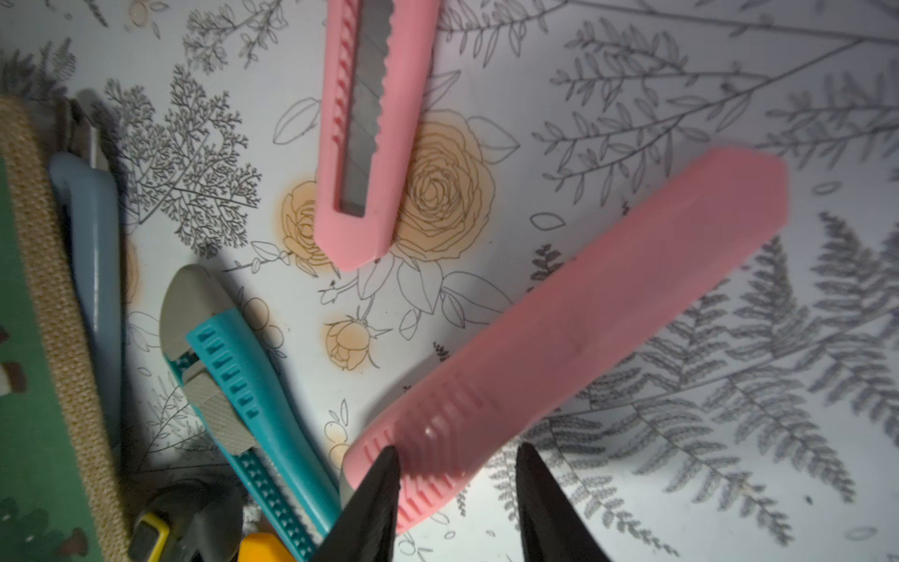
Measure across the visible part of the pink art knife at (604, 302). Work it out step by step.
Actual size ≈ 11.9 cm
Edge pixels: (401, 467), (781, 160)
Size in pixels = √((781 - 401)² + (467 - 160)²) = 489 px
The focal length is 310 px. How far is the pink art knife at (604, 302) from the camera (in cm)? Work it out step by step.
Depth = focal length · actual size / size in pixels = 310 · 11.9 / 489 = 7.5 cm
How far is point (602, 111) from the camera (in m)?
0.080
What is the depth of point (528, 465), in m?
0.080
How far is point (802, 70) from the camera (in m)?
0.070
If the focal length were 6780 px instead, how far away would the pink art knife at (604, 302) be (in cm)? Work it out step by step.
Depth = focal length · actual size / size in pixels = 6780 · 11.9 / 489 = 165.0 cm
